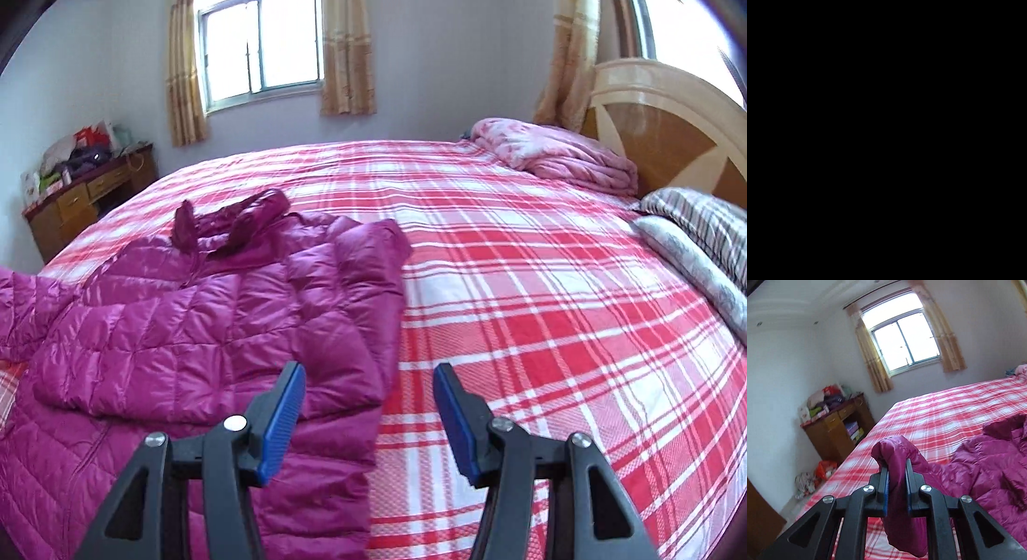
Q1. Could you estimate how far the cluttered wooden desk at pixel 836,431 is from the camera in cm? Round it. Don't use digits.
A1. One hundred seventy-two centimetres

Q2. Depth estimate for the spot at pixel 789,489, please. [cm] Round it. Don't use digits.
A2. One hundred thirty centimetres

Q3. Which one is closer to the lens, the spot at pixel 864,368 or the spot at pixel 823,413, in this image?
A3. The spot at pixel 823,413

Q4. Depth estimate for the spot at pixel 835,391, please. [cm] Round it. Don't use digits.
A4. Two hundred twenty-seven centimetres

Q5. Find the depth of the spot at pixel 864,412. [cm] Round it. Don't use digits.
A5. Two hundred forty-four centimetres

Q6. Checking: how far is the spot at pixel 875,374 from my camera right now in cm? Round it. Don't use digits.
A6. Two hundred twenty-one centimetres

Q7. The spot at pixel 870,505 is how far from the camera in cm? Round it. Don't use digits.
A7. Six centimetres

